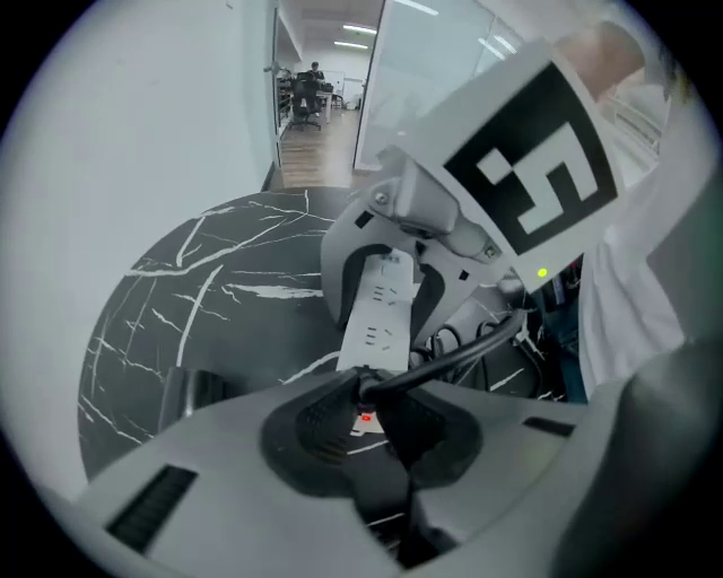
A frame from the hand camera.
distance between the white power strip seen at (379, 305) and the spot at pixel (349, 332):
1.4 in
depth reading for the white power strip seen at (379, 305):
5.9 in
the spot at pixel (368, 145) z-depth:
62.5 in
range offset the spot at pixel (512, 340) behind the spot at pixel (245, 366):
2.8 in
the spot at pixel (349, 332) depth value:
5.2 in
the spot at pixel (232, 257) camera distance:
7.0 in
